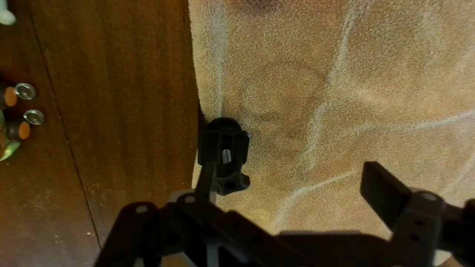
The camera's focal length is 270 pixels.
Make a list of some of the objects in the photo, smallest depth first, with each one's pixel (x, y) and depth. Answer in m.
1. white plastic object: [7, 18], 0.239 m
2. silver metal cap: [25, 91], 0.294 m
3. silver metal cap: [33, 116], 0.312 m
4. black plastic part: [222, 151], 0.332 m
5. beige towel: [321, 89], 0.332 m

